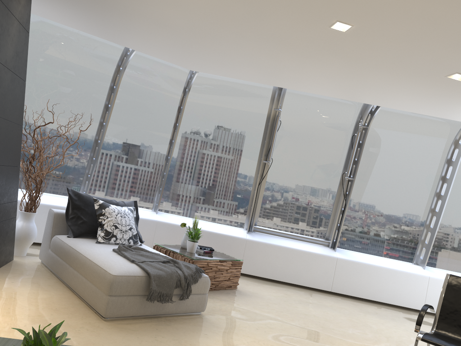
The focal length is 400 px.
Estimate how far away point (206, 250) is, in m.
5.77
